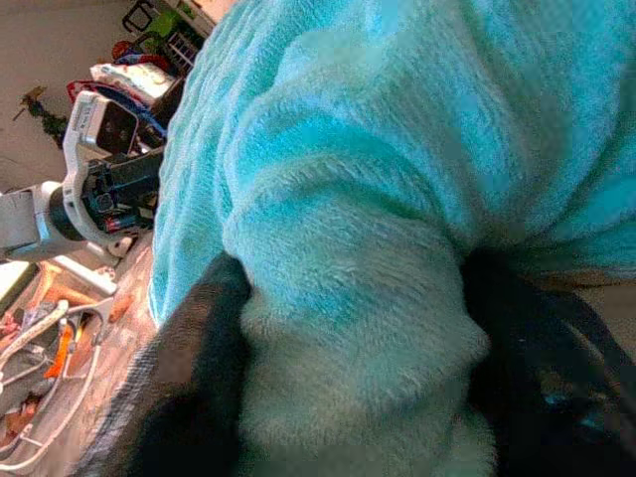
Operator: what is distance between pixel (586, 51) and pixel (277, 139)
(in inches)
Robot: 2.0 in.
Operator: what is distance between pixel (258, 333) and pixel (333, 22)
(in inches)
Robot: 2.7 in.
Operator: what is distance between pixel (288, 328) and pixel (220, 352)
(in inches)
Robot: 0.4 in.
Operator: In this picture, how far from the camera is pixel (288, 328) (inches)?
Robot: 2.4 in.
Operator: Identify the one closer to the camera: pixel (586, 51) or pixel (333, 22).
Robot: Pixel (586, 51).
